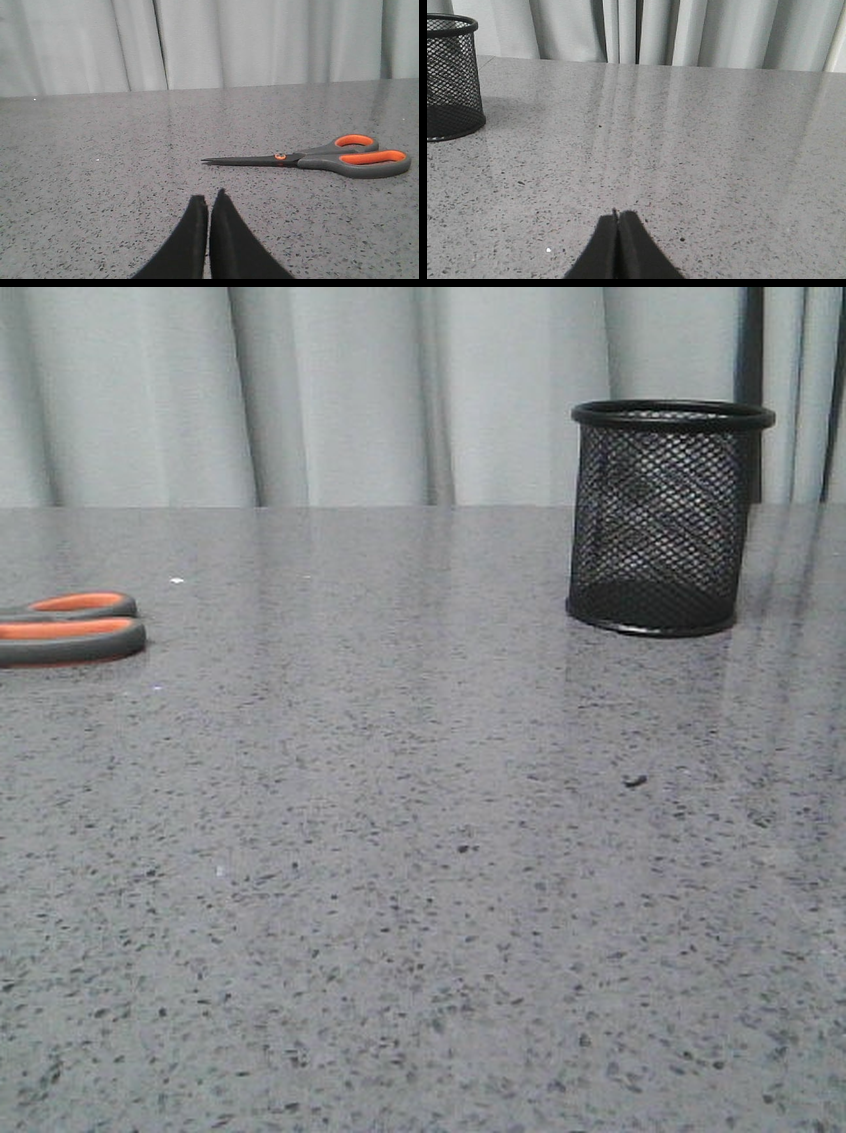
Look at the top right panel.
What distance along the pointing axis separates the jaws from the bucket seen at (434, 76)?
Roughly 19.9 centimetres.
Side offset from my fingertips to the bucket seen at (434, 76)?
It comes to 15.1 centimetres left.
